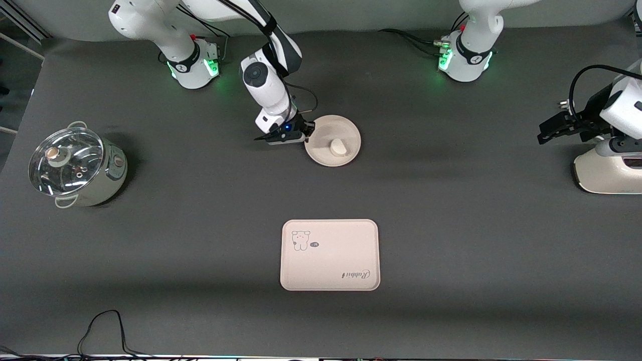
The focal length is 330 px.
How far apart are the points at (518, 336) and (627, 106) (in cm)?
71.7
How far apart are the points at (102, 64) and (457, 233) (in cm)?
150.4
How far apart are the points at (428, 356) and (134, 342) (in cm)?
85.1
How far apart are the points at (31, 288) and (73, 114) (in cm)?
63.8
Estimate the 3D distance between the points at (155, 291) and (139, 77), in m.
0.834
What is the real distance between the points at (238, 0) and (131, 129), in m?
0.734
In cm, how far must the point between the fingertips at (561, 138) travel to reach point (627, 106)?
21.4
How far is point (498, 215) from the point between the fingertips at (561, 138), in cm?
42.1
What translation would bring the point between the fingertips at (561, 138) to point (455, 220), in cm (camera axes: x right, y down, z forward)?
-7.1, 21.4, 36.5
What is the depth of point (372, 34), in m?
1.317
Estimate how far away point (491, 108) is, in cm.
118.4
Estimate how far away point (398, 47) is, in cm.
129.7
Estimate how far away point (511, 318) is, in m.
0.940
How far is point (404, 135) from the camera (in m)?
1.163
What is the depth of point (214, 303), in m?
0.989
